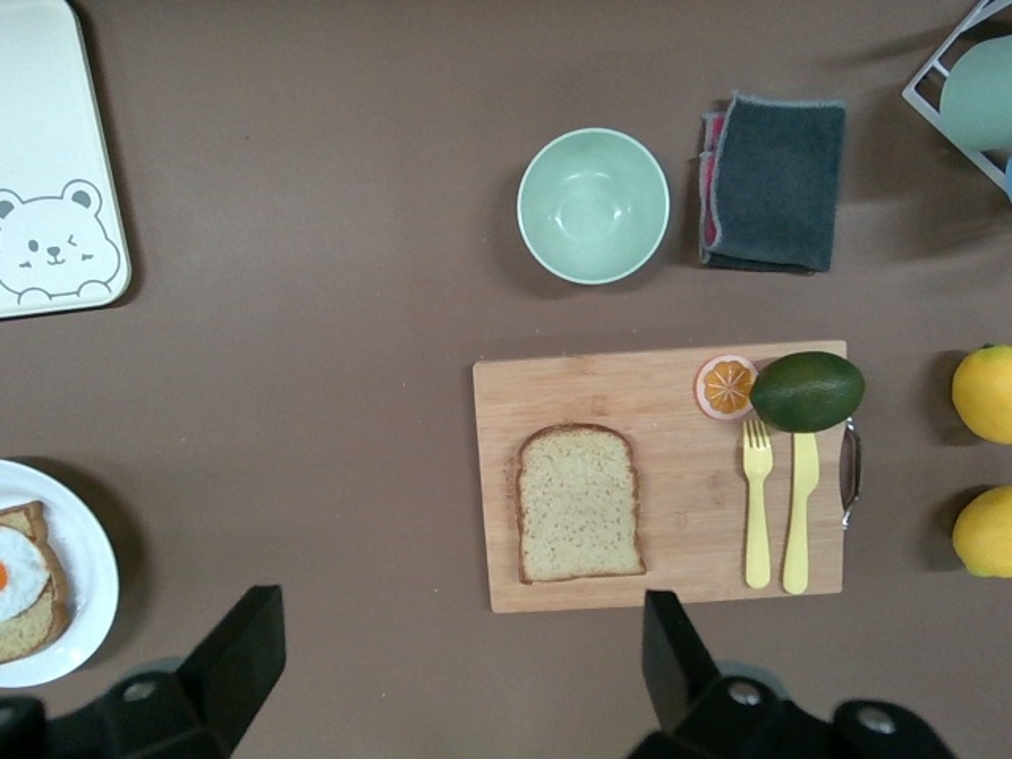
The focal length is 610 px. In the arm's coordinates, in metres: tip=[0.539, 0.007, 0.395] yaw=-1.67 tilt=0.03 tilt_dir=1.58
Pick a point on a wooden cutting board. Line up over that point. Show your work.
Wooden cutting board: at (638, 394)
Going straight down, the gripper lands at: (507, 397)
Gap right in the image ≈ 0.115 m
Gap up in the image ≈ 0.002 m
Image right, in the arm's axes = (cos(yaw), sin(yaw)) = (cos(-1.67), sin(-1.67)) = (-0.099, -0.995)
Image up, in the arm's axes = (-sin(yaw), cos(yaw)) = (0.995, -0.099)
Move = gap right × image right + gap up × image up = 0.115 × (-0.099, -0.995) + 0.002 × (0.995, -0.099) = (-0.009, -0.115) m
Goal = tip + move = (0.539, 0.007) + (-0.009, -0.115) = (0.530, -0.108) m
Distance to move = √((-0.009)² + (-0.115)²) = 0.115 m
Lined up before moving (within 0.02 m)? 0.115 ≥ 0.02, so no
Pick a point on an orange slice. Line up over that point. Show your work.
Orange slice: at (725, 378)
Going straight down, the gripper lands at: (507, 397)
Gap right in the image ≈ 0.189 m
Gap up in the image ≈ 0.017 m
Image right, in the arm's axes = (cos(yaw), sin(yaw)) = (cos(-1.67), sin(-1.67)) = (-0.099, -0.995)
Image up, in the arm's axes = (-sin(yaw), cos(yaw)) = (0.995, -0.099)
Move = gap right × image right + gap up × image up = 0.189 × (-0.099, -0.995) + 0.017 × (0.995, -0.099) = (-0.002, -0.190) m
Goal = tip + move = (0.539, 0.007) + (-0.002, -0.190) = (0.537, -0.183) m
Distance to move = √((-0.002)² + (-0.190)²) = 0.190 m
Lined up before moving (within 0.02 m)? 0.190 ≥ 0.02, so no
